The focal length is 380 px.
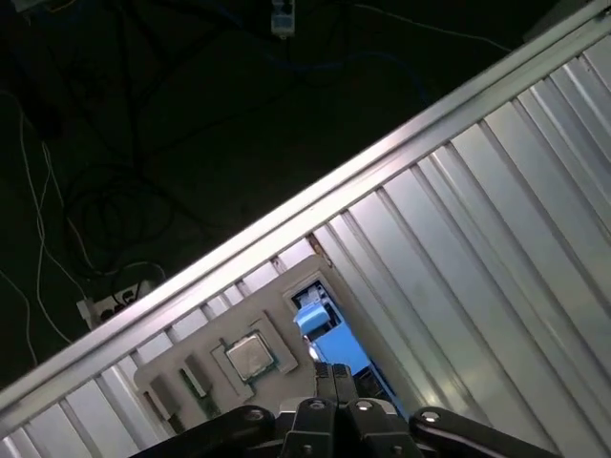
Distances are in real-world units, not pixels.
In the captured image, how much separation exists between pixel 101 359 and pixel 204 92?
3.391ft

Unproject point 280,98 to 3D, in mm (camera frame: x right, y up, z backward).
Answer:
(-81, 434, -1209)

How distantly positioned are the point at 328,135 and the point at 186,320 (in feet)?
3.16

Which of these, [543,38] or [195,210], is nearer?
[543,38]

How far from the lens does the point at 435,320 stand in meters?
0.36

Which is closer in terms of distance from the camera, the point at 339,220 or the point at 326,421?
the point at 326,421

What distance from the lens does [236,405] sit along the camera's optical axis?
0.34 m

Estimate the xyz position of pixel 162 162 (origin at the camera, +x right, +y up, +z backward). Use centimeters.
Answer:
(-45.4, 22.7, -119.7)

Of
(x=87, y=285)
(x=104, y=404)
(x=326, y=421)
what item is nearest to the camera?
(x=326, y=421)

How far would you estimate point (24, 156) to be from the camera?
120.2 centimetres

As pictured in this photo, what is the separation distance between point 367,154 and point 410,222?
0.08m

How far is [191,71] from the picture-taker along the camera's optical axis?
120.2 centimetres

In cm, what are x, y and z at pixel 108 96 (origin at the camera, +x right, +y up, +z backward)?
(-63.2, 44.0, -119.9)

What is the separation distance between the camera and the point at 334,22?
3.994 ft

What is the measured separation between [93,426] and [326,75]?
3.735ft

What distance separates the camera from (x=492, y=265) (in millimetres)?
359

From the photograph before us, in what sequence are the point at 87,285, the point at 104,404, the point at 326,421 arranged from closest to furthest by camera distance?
the point at 326,421 < the point at 104,404 < the point at 87,285

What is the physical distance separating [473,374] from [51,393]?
0.40 meters

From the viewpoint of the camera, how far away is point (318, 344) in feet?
0.65

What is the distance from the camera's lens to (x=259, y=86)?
47.55 inches

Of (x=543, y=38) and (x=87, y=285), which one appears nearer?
(x=543, y=38)

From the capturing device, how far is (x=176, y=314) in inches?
13.95

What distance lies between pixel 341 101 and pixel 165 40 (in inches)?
23.45
